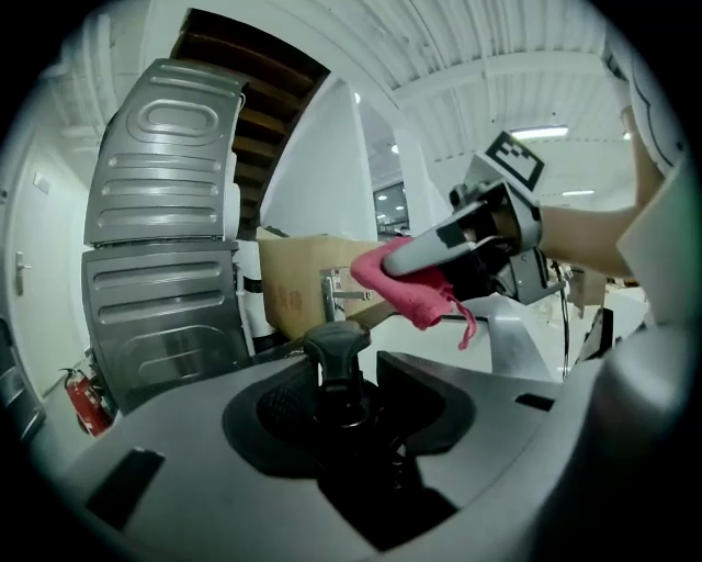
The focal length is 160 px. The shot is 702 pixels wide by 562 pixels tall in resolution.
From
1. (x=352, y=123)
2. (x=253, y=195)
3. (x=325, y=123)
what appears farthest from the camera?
(x=253, y=195)

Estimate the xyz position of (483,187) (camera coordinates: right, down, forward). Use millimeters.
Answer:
(118, -78, 111)

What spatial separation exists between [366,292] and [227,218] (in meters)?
0.550

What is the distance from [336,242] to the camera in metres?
0.500

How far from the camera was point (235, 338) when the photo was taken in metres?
0.488

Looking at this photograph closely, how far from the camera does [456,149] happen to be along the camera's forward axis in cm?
226.2

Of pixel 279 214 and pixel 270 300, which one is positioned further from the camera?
pixel 279 214

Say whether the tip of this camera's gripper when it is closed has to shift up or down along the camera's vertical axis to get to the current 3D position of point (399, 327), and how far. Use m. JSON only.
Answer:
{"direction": "down", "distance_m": 0.106}

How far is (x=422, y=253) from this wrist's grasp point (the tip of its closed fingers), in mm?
94

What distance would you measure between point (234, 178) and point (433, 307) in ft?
7.084

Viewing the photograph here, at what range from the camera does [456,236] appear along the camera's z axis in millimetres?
119

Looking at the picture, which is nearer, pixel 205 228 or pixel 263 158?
pixel 205 228

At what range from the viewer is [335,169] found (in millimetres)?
1187

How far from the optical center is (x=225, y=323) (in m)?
0.468

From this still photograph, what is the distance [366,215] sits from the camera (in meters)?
1.063

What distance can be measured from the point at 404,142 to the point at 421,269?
7.234 ft

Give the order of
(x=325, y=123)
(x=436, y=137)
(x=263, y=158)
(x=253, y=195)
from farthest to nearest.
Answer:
(x=436, y=137) > (x=253, y=195) > (x=263, y=158) > (x=325, y=123)

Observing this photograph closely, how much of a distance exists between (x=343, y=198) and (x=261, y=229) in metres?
0.665

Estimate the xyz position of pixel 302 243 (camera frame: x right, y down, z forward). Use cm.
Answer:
(-15.4, -10.9, 53.7)

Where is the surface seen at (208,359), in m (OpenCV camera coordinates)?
(-0.452, 0.273, 0.408)

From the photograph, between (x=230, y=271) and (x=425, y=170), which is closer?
(x=230, y=271)

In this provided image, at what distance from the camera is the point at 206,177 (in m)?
0.408

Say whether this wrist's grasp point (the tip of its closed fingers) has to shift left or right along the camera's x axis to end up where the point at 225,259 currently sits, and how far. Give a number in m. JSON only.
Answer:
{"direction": "left", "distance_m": 0.419}

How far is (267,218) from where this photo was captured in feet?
6.711

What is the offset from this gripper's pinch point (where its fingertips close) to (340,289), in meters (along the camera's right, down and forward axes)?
(-0.029, -0.016, 0.340)

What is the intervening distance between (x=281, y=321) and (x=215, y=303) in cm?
29.3

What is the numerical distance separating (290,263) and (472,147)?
365.9cm
